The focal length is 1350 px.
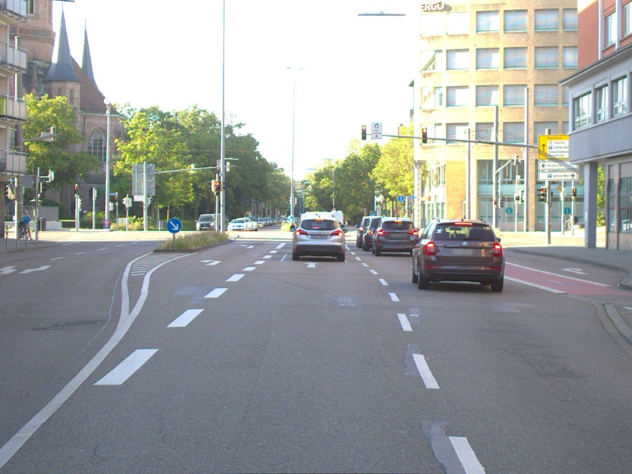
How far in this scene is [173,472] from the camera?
8.22 m

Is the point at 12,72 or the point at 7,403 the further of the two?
the point at 12,72

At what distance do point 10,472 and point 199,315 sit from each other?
1150 cm

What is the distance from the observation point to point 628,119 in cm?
5593

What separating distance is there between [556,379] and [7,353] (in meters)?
6.09

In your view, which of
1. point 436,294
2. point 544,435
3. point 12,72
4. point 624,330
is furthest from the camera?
point 12,72

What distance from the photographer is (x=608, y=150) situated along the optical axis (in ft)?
195

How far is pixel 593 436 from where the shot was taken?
32.5 feet

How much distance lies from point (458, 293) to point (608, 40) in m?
37.9

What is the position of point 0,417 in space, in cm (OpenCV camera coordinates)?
(-248, 141, 1063)

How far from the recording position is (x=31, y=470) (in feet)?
27.3

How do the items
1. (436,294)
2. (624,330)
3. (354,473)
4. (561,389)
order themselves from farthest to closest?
(436,294) → (624,330) → (561,389) → (354,473)

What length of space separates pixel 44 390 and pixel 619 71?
4872cm

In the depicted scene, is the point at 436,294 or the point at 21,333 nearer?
the point at 21,333

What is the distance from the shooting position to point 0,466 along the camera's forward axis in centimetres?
847

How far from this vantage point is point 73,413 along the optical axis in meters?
10.6

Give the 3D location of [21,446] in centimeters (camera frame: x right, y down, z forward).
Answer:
(-199, 141, 915)

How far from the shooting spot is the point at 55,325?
18.6m

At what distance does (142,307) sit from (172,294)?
3144mm

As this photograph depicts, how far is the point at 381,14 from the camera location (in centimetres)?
4510

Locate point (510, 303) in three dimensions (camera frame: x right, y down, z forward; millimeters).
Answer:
(3443, 1164, 24025)

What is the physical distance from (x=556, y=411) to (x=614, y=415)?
47cm
